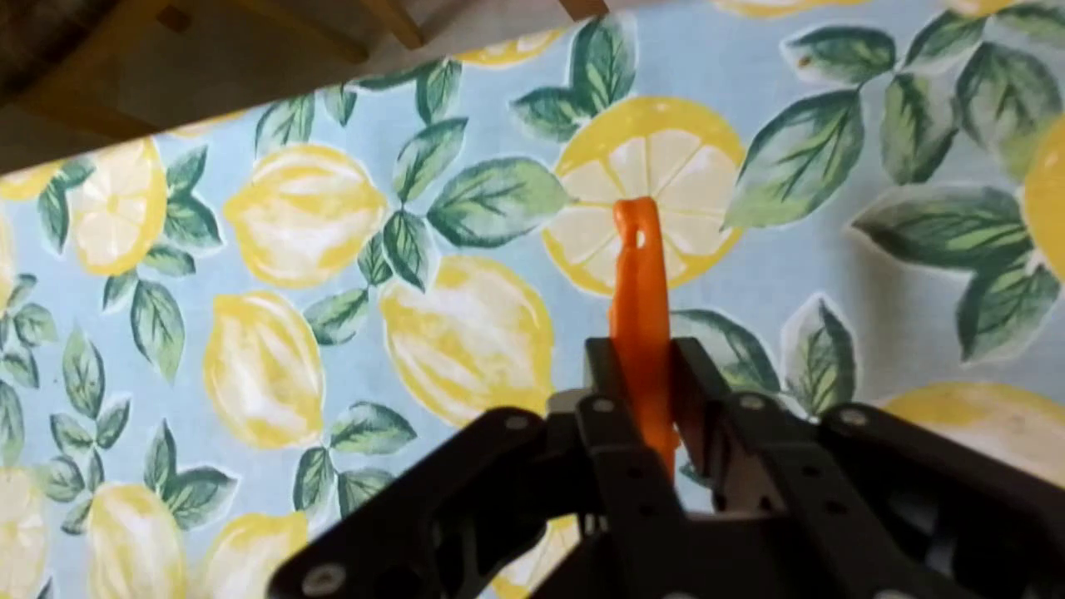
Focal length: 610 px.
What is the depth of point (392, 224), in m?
0.267
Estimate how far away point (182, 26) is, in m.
1.433
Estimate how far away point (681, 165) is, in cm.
22.3
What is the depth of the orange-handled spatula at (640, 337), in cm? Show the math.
True span ≈ 1.5 cm
Edge pixels: (612, 340), (669, 336)
Apparent span = √((669 - 612)² + (340 - 336)²) = 57 px
Distance = focal length × true span / apparent span = 610 × 1.5 / 57 = 16.1 cm
